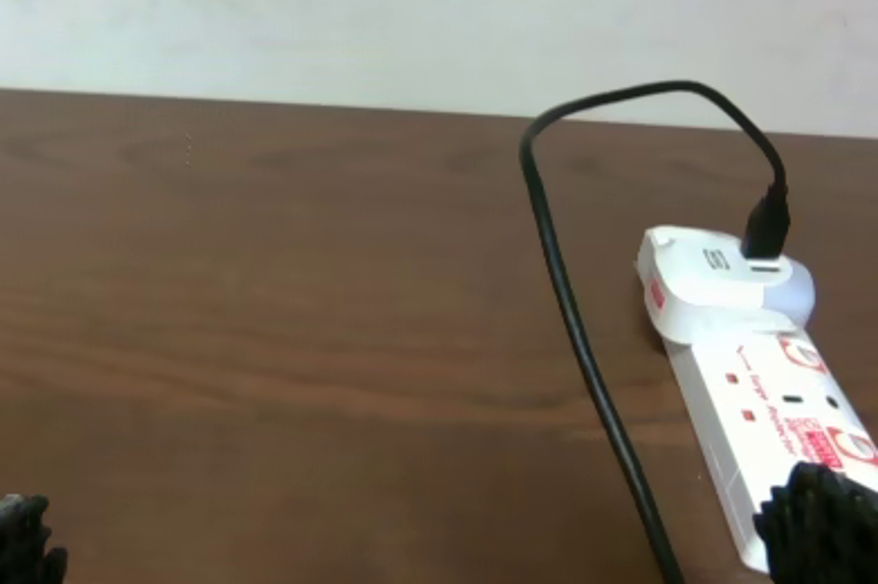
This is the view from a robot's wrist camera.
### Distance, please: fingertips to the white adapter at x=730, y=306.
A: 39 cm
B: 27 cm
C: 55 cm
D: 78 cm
B

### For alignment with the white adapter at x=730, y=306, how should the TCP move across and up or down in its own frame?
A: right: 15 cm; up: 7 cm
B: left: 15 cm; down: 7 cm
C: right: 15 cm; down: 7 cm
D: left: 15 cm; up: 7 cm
C

